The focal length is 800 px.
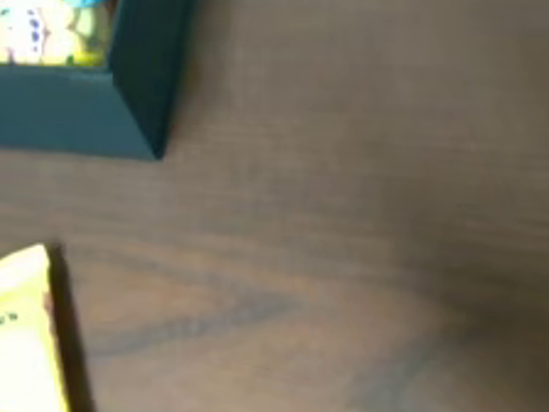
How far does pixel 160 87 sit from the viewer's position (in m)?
0.351

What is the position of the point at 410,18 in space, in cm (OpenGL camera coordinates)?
(6.6, 9.0, -37.8)

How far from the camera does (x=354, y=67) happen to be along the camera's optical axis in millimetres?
371

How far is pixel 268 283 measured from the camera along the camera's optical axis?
1.104 ft

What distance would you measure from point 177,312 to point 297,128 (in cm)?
9.8

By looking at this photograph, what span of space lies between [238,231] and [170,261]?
32 millimetres

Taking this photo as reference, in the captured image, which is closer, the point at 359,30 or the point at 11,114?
the point at 11,114

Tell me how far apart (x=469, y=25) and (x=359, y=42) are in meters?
0.053

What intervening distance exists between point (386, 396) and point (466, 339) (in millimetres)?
40

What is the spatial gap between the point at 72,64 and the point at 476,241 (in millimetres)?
180

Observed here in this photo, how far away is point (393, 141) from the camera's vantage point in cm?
35.5

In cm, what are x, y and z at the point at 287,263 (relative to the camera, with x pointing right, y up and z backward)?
(0.6, -2.4, -33.9)

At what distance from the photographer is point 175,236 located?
0.348 meters

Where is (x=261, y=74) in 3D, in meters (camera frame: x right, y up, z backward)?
(-0.006, 0.062, -0.374)

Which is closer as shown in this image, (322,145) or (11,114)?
(11,114)

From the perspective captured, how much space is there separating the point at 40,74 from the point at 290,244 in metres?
0.123

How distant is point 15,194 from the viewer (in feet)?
1.188

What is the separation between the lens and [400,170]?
350 millimetres

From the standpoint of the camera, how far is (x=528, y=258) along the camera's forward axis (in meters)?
0.330

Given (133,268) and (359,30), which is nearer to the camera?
(133,268)

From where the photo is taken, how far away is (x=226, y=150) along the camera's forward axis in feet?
1.183
